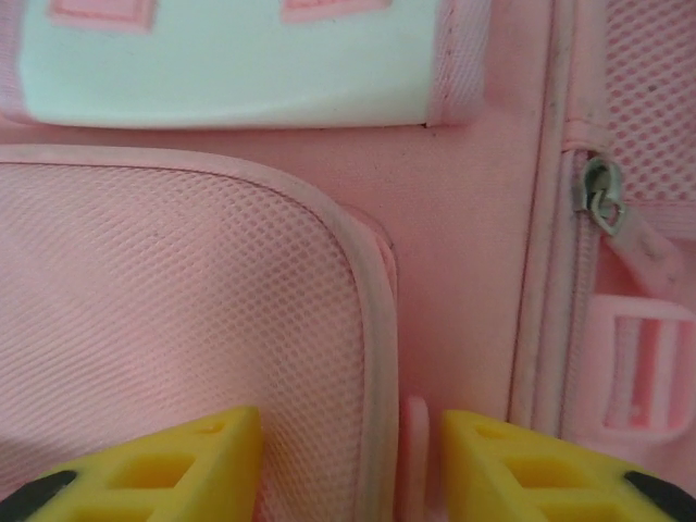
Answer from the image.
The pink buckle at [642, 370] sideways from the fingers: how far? Right by 6.4 centimeters
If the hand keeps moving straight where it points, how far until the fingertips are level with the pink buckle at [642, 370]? About 0.6 centimeters
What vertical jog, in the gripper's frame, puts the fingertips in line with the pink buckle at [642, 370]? Up by 1.1 centimeters
